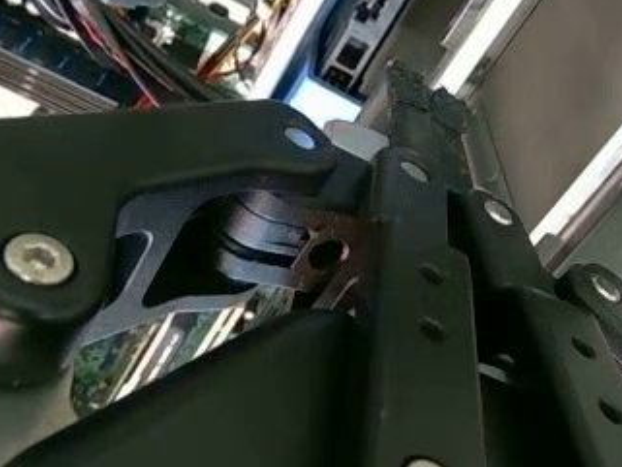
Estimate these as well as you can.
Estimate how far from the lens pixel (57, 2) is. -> 262 mm.
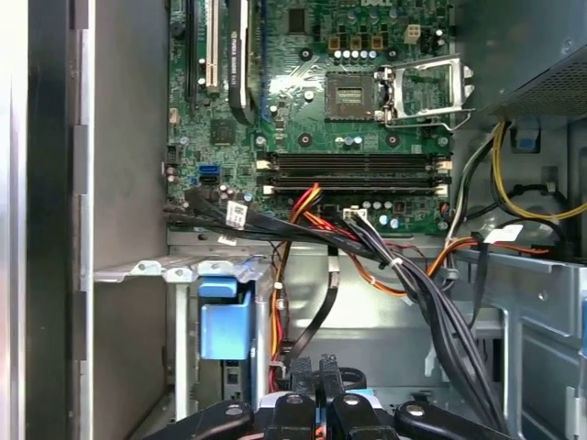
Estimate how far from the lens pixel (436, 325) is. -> 221 mm.
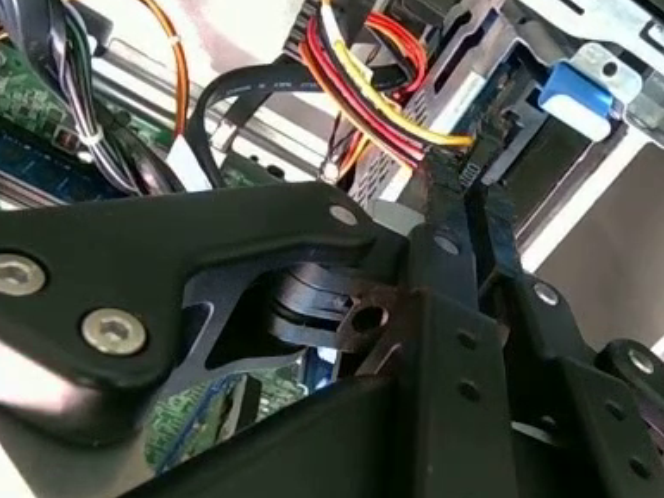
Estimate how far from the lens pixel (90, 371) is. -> 69 mm.
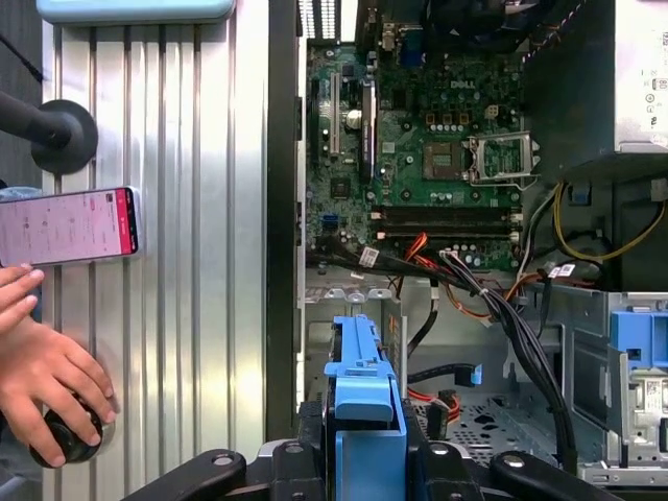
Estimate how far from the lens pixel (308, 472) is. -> 94 mm.
